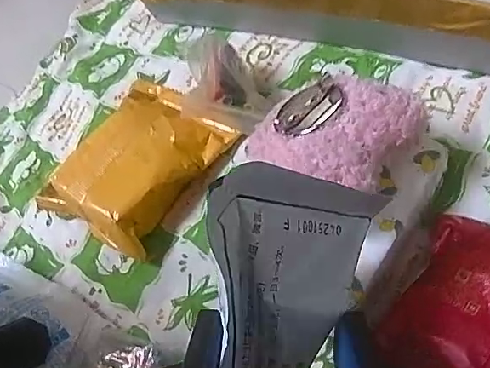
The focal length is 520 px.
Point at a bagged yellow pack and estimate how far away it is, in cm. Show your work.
Pixel: (124, 175)
Endpoints: (90, 227), (183, 107)
Size in the image = √((183 − 90)² + (227 − 107)²) = 152 px
True size ≈ 6.5 cm
Depth = focal length × true size / size in the image = 520 × 6.5 / 152 = 22.2 cm
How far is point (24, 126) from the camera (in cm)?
28.9
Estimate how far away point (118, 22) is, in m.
0.317
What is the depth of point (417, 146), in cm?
17.2
